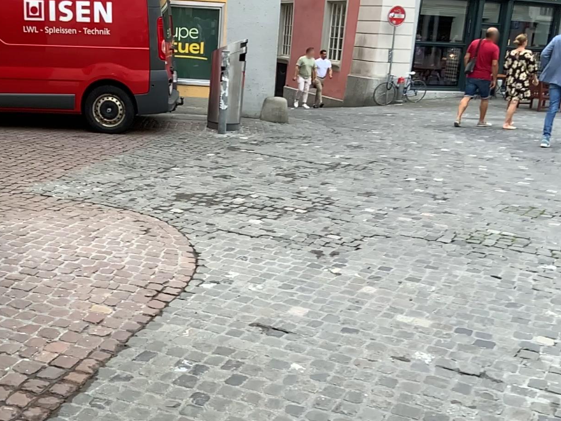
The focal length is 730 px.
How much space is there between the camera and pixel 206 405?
9.48 feet

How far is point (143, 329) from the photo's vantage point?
3.60 metres

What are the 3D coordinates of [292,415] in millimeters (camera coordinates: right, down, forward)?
(47, 796, 2841)

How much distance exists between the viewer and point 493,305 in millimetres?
4143

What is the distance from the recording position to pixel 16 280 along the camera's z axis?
401 centimetres

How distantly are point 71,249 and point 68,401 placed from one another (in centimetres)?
187

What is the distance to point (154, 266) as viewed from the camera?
14.7ft

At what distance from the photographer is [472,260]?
4.94 meters

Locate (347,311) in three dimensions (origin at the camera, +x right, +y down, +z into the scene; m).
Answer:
(0.36, 0.54, 3.94)

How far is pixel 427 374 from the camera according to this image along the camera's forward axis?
3.25 m

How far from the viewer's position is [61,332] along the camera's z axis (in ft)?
11.3

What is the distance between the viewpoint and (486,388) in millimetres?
3149

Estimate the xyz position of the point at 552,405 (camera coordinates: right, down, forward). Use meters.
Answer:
(1.09, 0.79, 3.04)
